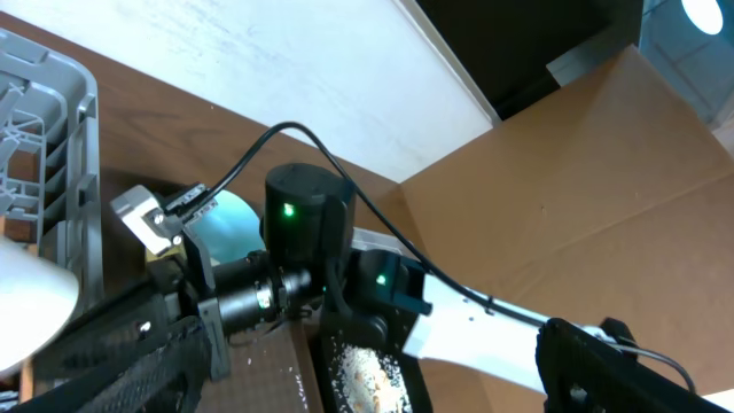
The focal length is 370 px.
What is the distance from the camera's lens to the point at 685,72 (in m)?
1.093

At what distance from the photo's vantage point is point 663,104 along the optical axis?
923 millimetres

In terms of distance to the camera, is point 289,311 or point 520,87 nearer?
point 289,311

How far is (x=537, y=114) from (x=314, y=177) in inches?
39.23

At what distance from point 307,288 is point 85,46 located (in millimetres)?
498

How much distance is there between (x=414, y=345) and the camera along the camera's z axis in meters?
0.298

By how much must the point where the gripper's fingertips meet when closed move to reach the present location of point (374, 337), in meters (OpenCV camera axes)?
(0.004, 0.064, 0.185)

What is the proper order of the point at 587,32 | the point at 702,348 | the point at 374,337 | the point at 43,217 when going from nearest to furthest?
the point at 374,337, the point at 43,217, the point at 702,348, the point at 587,32

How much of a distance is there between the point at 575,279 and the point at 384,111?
0.647 m

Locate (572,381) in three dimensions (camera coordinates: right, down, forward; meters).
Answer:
(0.044, 0.037, 0.079)

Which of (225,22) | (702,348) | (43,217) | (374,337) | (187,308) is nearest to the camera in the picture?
(187,308)

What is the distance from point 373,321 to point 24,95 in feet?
1.367

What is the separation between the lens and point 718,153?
85.3 cm

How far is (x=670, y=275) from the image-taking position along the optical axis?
0.856m

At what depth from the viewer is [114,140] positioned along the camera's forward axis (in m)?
0.478

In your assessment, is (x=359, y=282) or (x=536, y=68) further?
(x=536, y=68)

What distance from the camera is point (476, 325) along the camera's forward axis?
0.977ft

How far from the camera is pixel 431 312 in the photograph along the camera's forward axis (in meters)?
0.293

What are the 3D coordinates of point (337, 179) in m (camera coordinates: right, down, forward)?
(-0.025, -0.021, 0.286)

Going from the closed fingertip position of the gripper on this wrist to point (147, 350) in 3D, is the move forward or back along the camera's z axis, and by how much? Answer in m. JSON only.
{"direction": "back", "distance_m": 0.021}

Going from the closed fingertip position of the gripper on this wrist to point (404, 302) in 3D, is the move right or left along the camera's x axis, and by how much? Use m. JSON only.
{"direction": "right", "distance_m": 0.028}

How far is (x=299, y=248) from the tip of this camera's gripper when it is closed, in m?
0.187

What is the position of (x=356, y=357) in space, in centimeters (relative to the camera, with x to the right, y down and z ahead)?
(-2.4, 25.9, 64.4)

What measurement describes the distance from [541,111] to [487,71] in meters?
0.207

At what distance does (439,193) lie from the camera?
1196 mm

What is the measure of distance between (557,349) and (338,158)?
931 mm

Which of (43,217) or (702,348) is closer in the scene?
(43,217)
